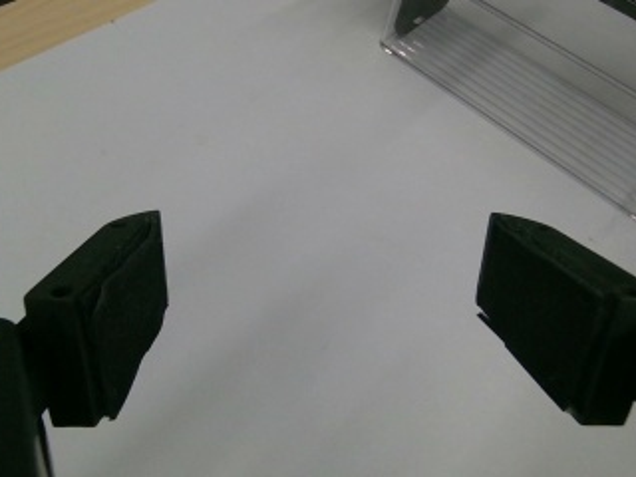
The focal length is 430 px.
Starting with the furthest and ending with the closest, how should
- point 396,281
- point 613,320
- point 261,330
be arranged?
point 396,281
point 261,330
point 613,320

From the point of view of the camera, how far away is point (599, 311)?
71 millimetres

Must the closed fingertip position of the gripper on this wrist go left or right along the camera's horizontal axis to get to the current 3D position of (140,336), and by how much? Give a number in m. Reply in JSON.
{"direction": "left", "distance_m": 0.039}

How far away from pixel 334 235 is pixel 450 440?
0.428ft

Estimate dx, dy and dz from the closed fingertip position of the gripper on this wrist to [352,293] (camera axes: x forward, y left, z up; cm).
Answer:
(14.5, -1.6, -3.0)

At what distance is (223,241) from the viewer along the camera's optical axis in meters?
0.260

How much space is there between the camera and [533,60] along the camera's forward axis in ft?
1.268

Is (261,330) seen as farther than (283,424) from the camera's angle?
Yes

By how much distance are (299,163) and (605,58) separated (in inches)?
12.47

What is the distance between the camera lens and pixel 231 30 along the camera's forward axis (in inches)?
13.78

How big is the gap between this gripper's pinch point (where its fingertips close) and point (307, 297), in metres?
0.143

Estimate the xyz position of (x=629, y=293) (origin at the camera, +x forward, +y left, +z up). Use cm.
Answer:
(7.1, -5.0, -0.9)

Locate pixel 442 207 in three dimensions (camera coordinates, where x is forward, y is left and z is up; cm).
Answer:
(29.7, -8.4, 2.1)

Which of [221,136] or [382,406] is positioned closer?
[382,406]

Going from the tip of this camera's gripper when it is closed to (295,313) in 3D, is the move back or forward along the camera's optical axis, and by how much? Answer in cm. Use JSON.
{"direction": "forward", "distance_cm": 13.4}

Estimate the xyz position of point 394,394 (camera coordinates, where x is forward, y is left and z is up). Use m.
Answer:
(0.233, -0.041, -0.084)

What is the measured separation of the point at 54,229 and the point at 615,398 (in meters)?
0.270

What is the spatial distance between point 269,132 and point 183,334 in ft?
0.503

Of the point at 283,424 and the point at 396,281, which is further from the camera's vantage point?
the point at 396,281

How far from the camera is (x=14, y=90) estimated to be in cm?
29.0

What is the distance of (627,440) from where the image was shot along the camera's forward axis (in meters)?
0.241

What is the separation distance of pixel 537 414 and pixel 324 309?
12.9 centimetres

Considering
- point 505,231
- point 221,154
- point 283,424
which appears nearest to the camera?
point 505,231

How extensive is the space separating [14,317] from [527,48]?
0.443 metres

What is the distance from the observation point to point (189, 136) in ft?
0.964

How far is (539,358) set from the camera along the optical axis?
84 mm

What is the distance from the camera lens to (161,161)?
0.280 metres
